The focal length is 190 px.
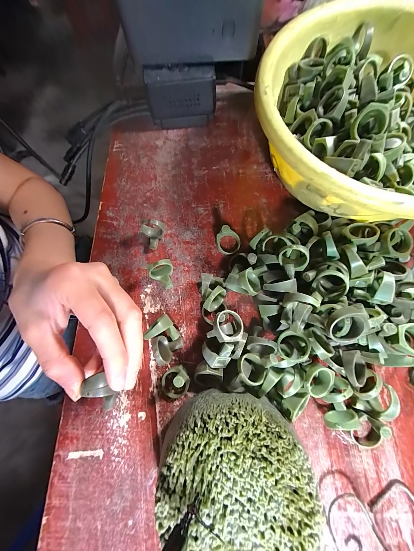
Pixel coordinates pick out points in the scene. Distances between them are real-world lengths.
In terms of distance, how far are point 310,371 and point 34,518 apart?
868 millimetres

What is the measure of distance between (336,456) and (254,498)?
0.284 ft

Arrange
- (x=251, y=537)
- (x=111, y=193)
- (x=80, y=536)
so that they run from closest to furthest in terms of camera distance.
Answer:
1. (x=251, y=537)
2. (x=80, y=536)
3. (x=111, y=193)

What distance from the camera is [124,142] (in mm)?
246

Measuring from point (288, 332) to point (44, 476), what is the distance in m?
1.236

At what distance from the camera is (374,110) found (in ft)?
0.502

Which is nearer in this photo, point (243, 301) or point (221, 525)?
point (221, 525)

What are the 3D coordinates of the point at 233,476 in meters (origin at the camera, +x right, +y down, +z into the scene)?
(0.016, 0.123, 0.119)

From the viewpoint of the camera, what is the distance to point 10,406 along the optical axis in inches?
32.60

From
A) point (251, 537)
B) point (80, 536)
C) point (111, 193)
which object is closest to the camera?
point (251, 537)

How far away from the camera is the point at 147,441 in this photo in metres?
0.162

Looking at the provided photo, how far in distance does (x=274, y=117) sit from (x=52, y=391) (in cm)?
48.6

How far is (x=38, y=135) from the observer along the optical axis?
1420mm

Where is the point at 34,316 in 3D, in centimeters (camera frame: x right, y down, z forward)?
(-11.5, 2.8, 12.9)

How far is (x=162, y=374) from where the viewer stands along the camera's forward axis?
0.574 feet

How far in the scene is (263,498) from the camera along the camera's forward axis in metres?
0.116

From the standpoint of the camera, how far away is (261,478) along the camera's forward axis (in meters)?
0.118

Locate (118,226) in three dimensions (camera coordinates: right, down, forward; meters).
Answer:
(-0.099, -0.055, 0.216)

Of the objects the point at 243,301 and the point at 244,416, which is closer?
the point at 244,416

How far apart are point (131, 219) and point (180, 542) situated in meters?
0.244

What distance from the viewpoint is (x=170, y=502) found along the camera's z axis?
4.62 inches

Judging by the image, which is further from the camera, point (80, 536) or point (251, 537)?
point (80, 536)

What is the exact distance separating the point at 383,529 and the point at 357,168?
0.275 metres
